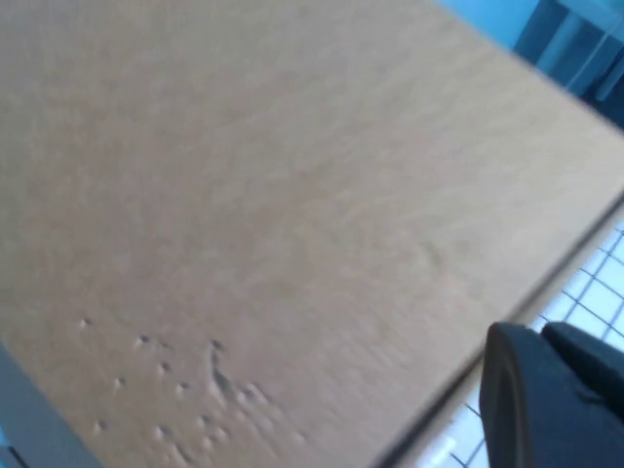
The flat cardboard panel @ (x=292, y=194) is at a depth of 25.5cm.
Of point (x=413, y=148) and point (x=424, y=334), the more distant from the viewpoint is point (x=413, y=148).
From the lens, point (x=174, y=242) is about 22.8cm away.
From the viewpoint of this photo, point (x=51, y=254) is 21.5cm away.
